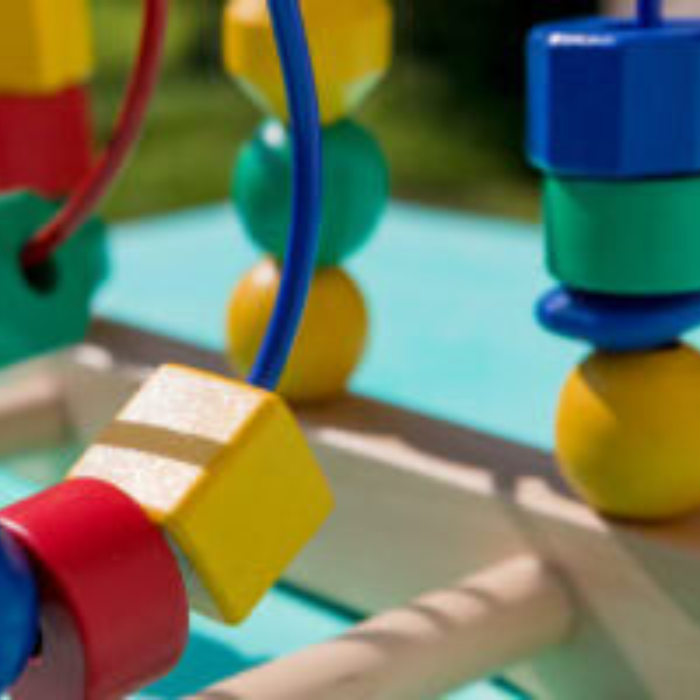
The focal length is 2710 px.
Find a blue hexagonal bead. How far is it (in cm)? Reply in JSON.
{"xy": [631, 96], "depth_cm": 27.7}
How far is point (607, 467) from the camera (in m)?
0.291
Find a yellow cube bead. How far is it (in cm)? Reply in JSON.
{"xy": [215, 481], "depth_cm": 25.9}
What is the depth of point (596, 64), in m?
0.278
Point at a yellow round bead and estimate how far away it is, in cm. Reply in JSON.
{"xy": [645, 432], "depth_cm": 28.7}
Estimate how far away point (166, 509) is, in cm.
25.8
